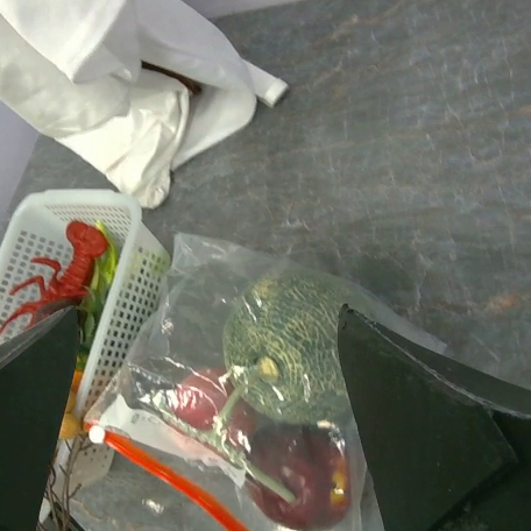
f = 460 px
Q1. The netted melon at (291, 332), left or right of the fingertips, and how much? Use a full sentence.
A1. Relative to the jaws, the side-to-side position of the netted melon at (291, 332) is 57 millimetres to the right.

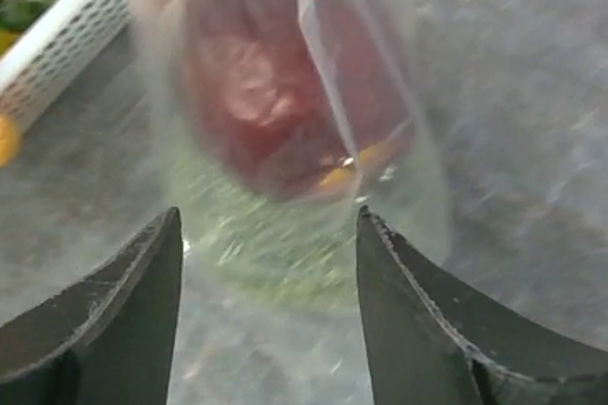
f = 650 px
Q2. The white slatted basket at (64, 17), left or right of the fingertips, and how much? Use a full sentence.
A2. Relative to the jaws, the side-to-side position of the white slatted basket at (64, 17) is 107 millimetres to the left.

